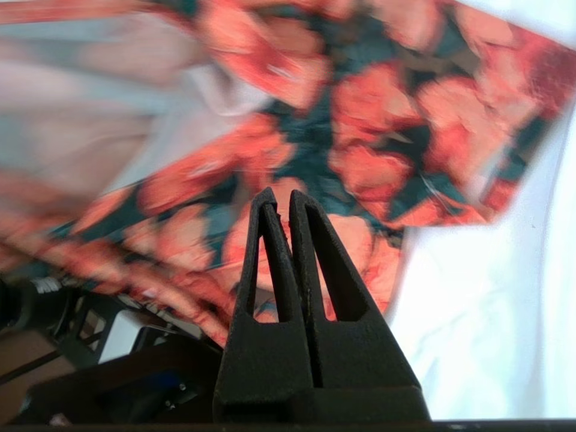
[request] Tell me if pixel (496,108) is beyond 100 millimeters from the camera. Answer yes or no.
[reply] Yes.
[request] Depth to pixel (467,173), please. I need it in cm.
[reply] 29.5 centimeters.
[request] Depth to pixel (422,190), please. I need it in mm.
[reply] 311 millimeters.
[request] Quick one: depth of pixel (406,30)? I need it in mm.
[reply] 289 millimeters.
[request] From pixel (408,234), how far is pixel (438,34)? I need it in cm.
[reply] 15.1 centimeters.
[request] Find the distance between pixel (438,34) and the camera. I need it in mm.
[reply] 281 millimeters.
